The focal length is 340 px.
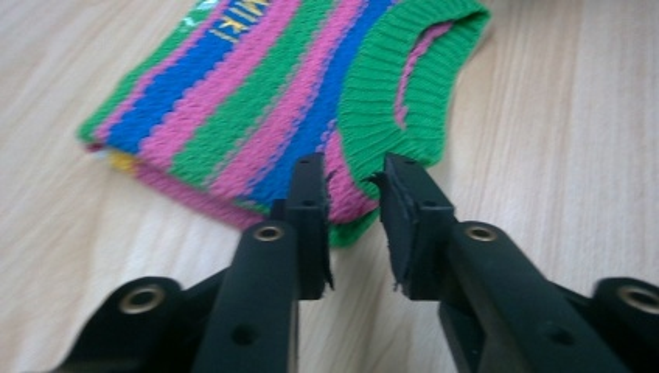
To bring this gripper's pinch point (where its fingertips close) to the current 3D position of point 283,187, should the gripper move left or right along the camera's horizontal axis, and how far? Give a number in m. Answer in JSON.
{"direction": "left", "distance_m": 0.026}

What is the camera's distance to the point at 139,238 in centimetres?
13.5

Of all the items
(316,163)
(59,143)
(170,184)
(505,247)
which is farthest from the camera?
(59,143)

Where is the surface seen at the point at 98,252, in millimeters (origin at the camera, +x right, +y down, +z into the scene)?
(-92, 26, 133)

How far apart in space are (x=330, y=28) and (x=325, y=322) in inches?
5.24

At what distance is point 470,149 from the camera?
0.140m

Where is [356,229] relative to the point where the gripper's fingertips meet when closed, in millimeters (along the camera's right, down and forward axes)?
(-1, 12, 1)

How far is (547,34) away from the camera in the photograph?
0.168 meters

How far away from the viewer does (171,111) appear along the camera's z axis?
0.480 feet

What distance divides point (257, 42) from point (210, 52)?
0.90 inches

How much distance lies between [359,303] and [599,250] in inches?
3.39

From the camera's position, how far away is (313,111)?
0.468 ft

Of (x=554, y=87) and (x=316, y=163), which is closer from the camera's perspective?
(x=316, y=163)

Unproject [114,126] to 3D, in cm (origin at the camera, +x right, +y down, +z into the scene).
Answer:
(-9.2, -2.6, 14.3)

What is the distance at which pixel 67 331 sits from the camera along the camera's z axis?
0.395ft

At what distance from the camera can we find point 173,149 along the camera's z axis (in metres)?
0.137

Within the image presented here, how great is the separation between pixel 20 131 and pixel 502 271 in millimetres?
219

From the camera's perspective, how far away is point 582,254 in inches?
4.62

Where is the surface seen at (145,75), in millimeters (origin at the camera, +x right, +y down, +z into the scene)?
(-86, -52, 156)

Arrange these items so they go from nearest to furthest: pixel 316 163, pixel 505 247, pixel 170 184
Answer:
pixel 505 247 → pixel 316 163 → pixel 170 184

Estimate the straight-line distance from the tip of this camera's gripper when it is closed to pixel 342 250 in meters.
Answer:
0.023

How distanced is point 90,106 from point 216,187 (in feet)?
0.326

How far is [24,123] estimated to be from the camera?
6.69 inches

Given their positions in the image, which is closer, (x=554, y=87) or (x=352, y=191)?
(x=352, y=191)

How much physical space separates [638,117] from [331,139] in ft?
0.426

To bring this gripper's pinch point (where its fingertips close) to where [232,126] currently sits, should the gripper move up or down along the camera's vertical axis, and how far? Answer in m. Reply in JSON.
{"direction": "up", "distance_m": 0.027}
